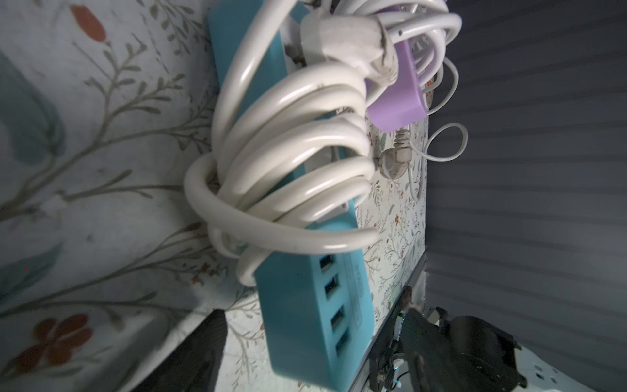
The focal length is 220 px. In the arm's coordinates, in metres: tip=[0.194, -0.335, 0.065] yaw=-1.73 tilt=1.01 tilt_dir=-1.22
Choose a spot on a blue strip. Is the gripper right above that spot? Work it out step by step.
Blue strip: pixel (305, 322)
Where the gripper would land: (313, 320)
Gap right in the picture ~ -0.013 m
Gap up in the picture ~ 0.007 m
Picture right, in the arm's axes = (cos(yaw), sin(yaw)) = (cos(-1.73), sin(-1.73)) = (-0.159, -0.987)
Picture up, in the arm's axes = (-sin(yaw), cos(yaw)) = (0.987, -0.159)
Move = gap right * picture right + gap up * picture up = -0.013 * (-0.159, -0.987) + 0.007 * (0.987, -0.159) = (0.009, 0.012) m
New position = tip + move = (0.194, -0.335) + (0.009, 0.012) = (0.203, -0.323) m
Distance to move = sqrt(0.009**2 + 0.012**2) = 0.015 m
Lined up (within 0.02 m)? 0.015 < 0.02, so yes
